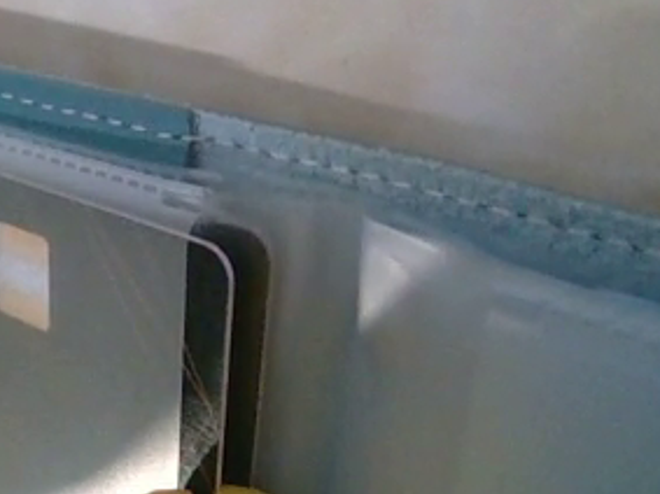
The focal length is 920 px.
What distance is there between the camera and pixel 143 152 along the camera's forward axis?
0.09 meters

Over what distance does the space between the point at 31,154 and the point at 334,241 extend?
35 mm

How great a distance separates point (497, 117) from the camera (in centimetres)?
7.9

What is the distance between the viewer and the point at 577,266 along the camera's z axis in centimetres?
7.4

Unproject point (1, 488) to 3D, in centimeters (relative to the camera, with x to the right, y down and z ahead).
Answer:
(-4.1, 3.0, 11.0)

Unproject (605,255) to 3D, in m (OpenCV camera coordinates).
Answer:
(0.020, 0.000, 0.073)

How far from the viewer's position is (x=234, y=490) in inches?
3.55

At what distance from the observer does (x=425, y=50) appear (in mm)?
80

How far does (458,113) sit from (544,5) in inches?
0.44

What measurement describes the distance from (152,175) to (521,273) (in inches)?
1.37

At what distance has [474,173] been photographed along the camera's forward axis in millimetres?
79

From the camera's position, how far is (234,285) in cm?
8.4

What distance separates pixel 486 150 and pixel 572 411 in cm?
2.2

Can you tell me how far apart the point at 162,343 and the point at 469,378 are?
0.03 metres

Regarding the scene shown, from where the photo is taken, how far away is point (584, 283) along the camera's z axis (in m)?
0.07

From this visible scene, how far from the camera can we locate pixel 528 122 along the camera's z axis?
0.08 metres

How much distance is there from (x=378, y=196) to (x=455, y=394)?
1.8cm

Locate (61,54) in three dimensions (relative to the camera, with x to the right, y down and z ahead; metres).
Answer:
(-0.031, -0.022, 0.101)
